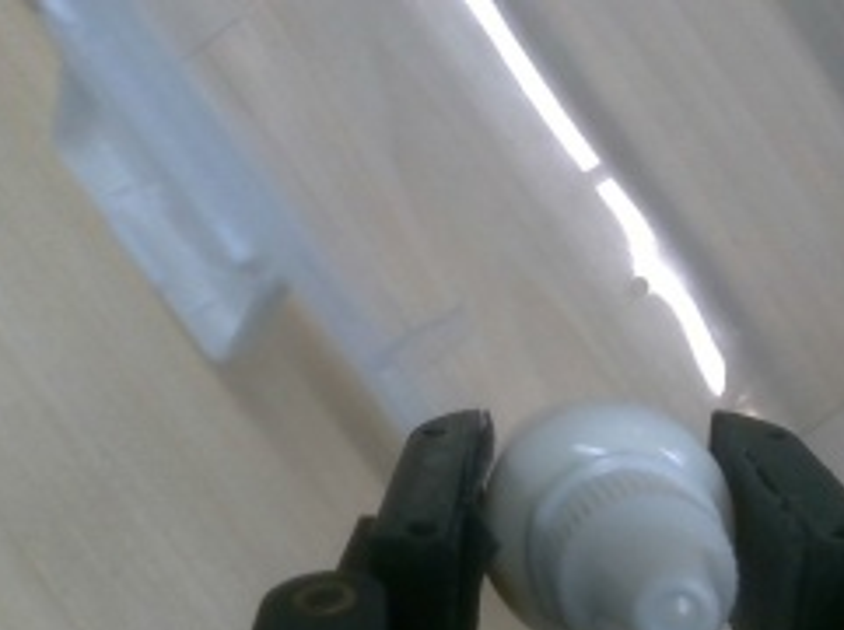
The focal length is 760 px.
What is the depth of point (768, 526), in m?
0.083
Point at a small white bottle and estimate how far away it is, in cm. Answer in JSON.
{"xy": [611, 502], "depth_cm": 7.8}
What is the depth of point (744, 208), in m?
0.250
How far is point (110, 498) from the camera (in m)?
0.246
